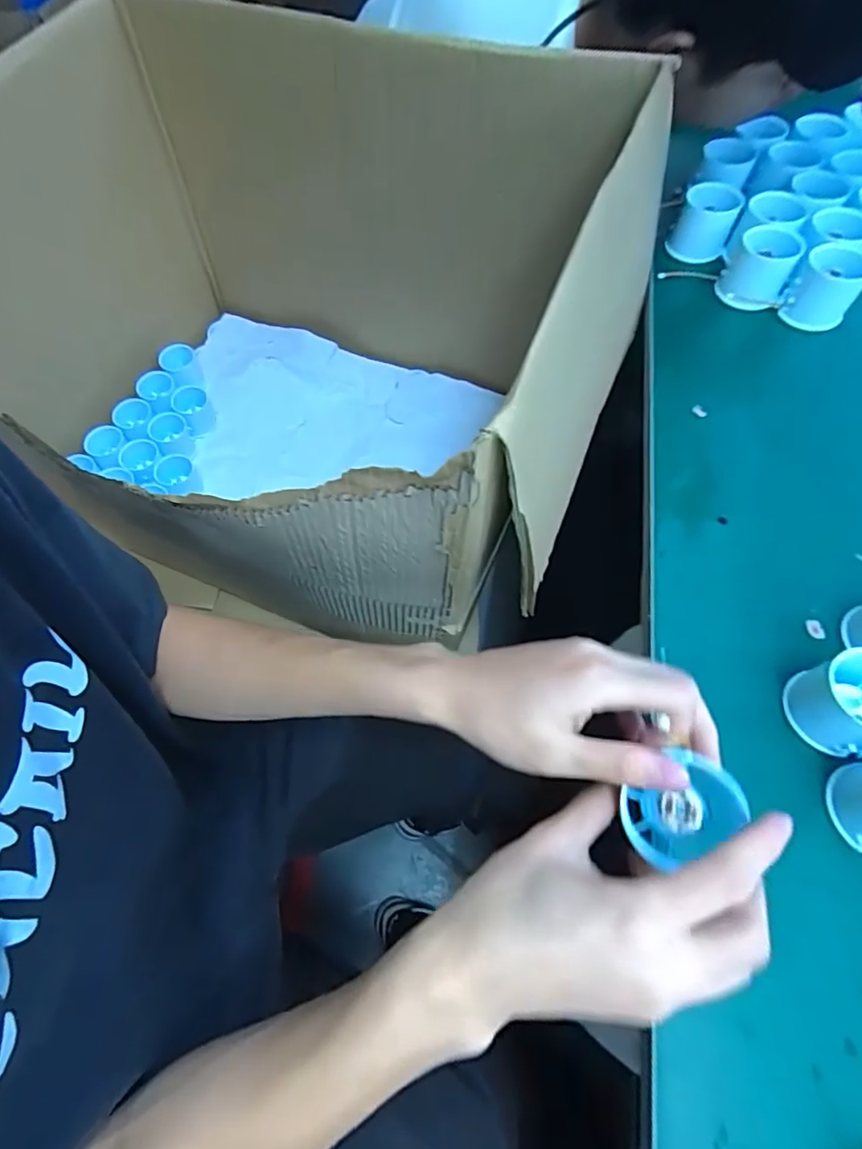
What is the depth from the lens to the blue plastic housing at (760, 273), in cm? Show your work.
Edge pixels: (779, 226), (737, 309)
Real size across the view ≈ 9.0 cm
Size in the image = √((779 - 737)² + (309 - 226)²) = 93 px
Focal length ≈ 570 px
Depth = focal length × real size / size in the image = 570 × 9.0 / 93 = 55.2 cm
